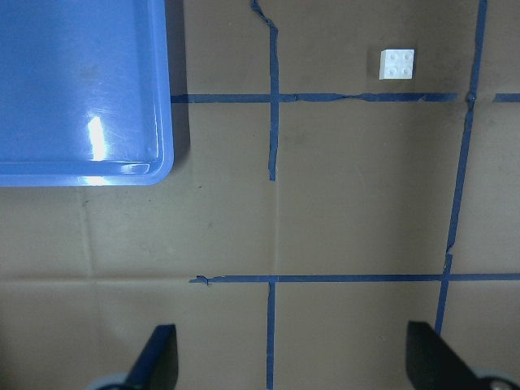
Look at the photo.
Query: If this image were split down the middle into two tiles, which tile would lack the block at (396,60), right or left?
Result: left
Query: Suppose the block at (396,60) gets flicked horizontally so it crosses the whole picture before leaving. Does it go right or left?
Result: left
